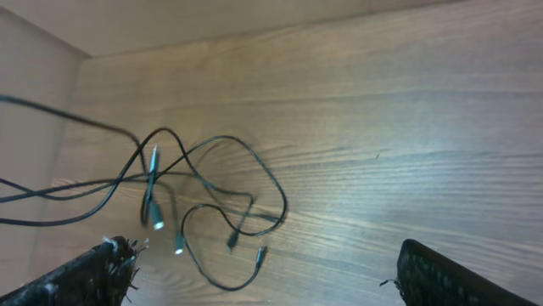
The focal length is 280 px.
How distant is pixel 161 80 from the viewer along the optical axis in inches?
27.88

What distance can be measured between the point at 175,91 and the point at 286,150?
13.34 inches

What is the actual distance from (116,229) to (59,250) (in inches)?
8.68

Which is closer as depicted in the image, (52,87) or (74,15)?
(74,15)

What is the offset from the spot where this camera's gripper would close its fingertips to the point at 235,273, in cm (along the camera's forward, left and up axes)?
(42.5, 6.3, -19.5)

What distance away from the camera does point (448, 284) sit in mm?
71

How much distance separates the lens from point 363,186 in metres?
0.457

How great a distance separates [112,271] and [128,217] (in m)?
0.658

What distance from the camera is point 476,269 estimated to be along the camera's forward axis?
1.233ft

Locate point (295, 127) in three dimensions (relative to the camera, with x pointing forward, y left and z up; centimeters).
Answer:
(52.8, -5.1, 4.7)

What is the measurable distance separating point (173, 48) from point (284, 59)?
1.069 feet

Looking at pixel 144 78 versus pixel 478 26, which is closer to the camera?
pixel 478 26

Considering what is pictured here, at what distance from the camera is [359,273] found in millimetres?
434

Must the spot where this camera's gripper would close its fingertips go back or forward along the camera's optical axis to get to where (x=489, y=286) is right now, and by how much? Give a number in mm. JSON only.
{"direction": "back", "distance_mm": 31}

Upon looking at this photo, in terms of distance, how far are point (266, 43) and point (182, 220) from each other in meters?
0.422

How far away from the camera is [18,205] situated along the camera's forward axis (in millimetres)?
767

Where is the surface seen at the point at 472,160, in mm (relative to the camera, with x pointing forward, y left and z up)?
(402, -300, -13)

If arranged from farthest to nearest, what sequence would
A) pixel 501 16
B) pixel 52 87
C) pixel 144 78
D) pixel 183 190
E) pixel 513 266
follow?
pixel 52 87
pixel 144 78
pixel 183 190
pixel 501 16
pixel 513 266

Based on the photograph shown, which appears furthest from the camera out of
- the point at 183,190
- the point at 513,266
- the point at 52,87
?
the point at 52,87

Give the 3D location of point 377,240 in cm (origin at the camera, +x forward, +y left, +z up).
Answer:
(43.2, -17.2, -14.0)

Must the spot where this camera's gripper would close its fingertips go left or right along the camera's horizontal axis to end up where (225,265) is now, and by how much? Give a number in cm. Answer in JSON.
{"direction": "left", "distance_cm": 8.4}

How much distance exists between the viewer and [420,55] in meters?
0.462

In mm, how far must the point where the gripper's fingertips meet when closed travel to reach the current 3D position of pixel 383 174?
400

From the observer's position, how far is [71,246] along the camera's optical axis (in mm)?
722

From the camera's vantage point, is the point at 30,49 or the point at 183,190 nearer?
the point at 183,190

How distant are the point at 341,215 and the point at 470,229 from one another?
7.11 inches

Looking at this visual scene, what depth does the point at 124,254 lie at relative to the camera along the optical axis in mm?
89
